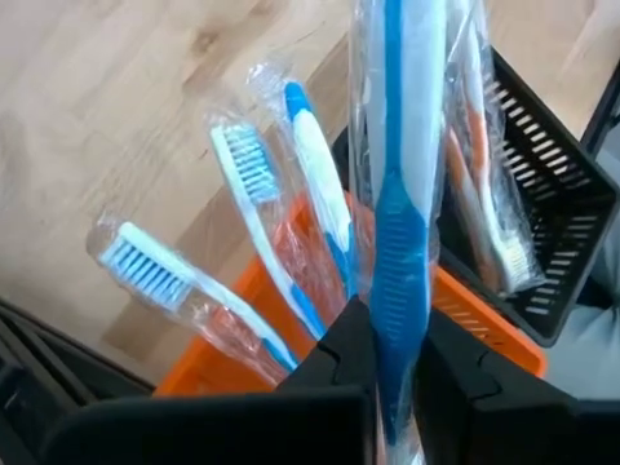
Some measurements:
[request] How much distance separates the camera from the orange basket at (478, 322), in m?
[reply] About 0.197 m.
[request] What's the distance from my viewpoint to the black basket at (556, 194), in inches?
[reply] About 10.0 in.
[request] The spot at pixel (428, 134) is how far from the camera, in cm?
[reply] About 6.3 cm.
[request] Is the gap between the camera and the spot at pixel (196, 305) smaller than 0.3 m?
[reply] Yes.
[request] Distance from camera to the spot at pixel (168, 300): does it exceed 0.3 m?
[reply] No.
